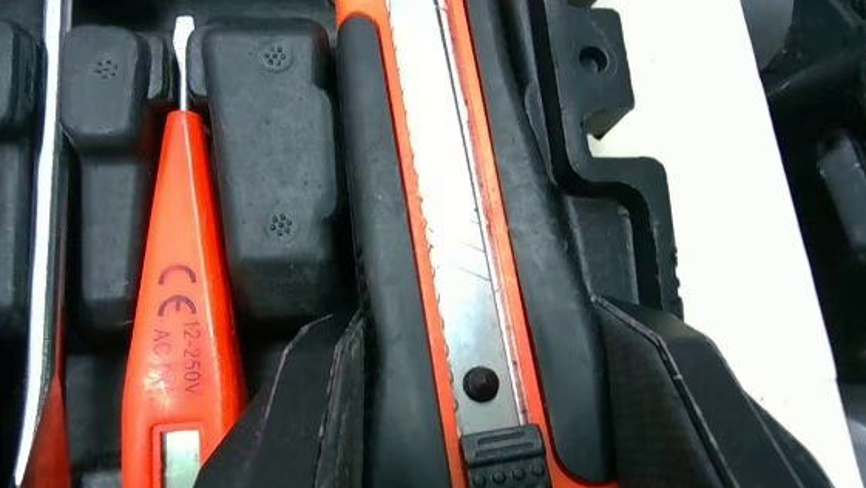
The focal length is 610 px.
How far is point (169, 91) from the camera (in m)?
0.102
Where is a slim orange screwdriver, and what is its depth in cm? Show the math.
Pixel: (186, 389)
Endpoints: (133, 337), (236, 343)
Apparent size = √((236 - 133)² + (343 - 337)²) = 103 px
True size ≈ 1.5 cm
Distance from the camera = focal length · true size / apparent size = 610 · 1.5 / 103 = 8.9 cm
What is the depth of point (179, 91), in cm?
10.5
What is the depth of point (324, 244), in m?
0.098
